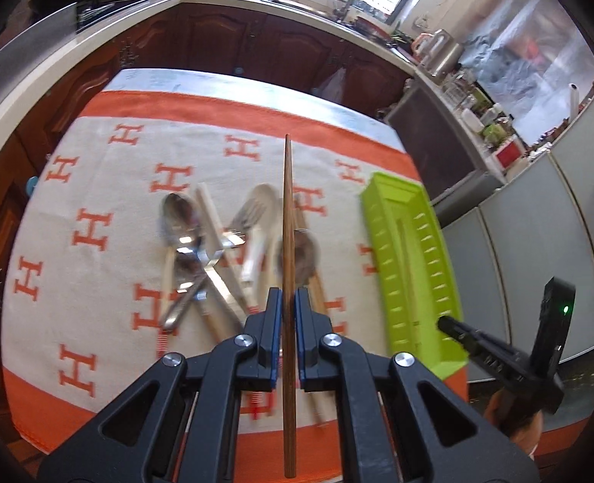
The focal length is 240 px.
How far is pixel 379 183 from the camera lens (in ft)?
1.014

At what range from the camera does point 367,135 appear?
17.67 inches

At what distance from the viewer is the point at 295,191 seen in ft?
0.981

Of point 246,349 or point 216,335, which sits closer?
point 246,349

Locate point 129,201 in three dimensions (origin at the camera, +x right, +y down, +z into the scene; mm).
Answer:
(-184, -42, 207)

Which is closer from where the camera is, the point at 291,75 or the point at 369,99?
the point at 291,75

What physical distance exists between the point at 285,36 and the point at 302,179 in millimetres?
813

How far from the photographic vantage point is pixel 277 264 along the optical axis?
0.246 metres

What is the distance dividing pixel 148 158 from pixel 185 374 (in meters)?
0.270

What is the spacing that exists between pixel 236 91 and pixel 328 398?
19.14 inches

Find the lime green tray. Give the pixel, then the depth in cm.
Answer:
(410,265), 32.5 cm

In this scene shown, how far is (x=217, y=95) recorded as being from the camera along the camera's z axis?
1.092 ft

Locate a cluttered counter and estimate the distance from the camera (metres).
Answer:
(468,97), 0.684 metres

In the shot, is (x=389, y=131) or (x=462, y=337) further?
(x=389, y=131)

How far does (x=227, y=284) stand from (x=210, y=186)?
11.7 cm

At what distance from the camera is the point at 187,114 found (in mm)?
286

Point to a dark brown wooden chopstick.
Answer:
(288, 227)

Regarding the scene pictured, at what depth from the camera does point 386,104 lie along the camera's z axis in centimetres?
99.9

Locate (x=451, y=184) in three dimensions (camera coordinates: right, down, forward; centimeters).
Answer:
(55.3, -19.6, 68.9)

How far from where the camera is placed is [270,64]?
2.577 ft
